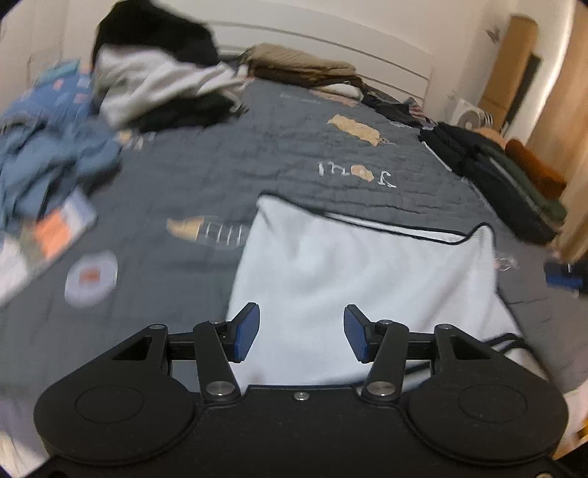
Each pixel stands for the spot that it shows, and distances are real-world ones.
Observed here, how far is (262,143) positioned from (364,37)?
144.8 cm

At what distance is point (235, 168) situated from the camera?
47.4cm

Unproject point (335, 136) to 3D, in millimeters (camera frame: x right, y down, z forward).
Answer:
(101, -315, 774)

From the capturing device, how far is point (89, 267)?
0.246 meters

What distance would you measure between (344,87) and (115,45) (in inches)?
49.05

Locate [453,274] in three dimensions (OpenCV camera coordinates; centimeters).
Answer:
(24.0, 5.0, 38.7)

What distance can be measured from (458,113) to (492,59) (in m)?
0.810

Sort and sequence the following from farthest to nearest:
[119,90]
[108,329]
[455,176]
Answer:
[455,176]
[119,90]
[108,329]

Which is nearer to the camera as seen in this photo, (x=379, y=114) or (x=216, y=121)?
(x=216, y=121)

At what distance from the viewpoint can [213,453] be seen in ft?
0.128

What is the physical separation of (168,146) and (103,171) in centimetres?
17.7

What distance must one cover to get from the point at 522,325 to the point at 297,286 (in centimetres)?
40.7

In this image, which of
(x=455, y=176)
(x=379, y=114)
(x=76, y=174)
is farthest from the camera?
(x=379, y=114)

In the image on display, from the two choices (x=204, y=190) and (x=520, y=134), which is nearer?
(x=204, y=190)

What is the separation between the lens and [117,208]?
327 millimetres

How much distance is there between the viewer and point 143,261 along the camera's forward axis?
27.8cm

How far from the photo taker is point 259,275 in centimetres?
30.1

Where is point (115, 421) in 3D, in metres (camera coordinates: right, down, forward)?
(-0.041, 0.039, 0.040)

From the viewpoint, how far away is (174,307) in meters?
0.250

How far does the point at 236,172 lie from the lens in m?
0.467

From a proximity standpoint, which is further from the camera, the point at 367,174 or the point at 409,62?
the point at 409,62

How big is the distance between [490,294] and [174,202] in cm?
52.1

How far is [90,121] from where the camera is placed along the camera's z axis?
47.5 centimetres
